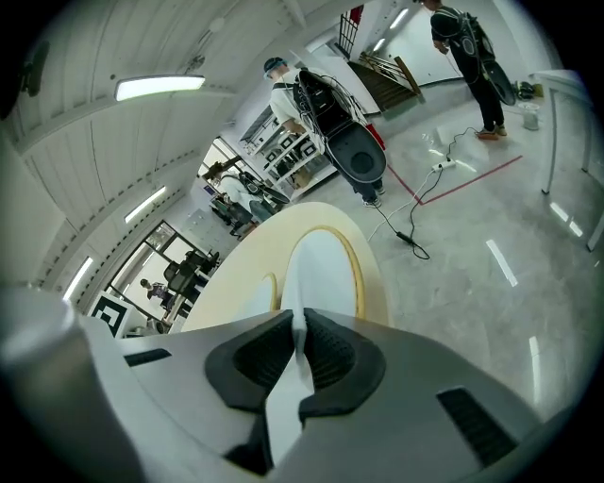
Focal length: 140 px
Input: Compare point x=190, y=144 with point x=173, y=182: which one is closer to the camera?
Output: Point x=190, y=144.
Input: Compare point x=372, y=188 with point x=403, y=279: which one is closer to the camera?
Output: Point x=403, y=279.
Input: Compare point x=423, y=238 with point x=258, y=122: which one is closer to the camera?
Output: Point x=423, y=238.
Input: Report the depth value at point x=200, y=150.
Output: Approximately 322 centimeters.
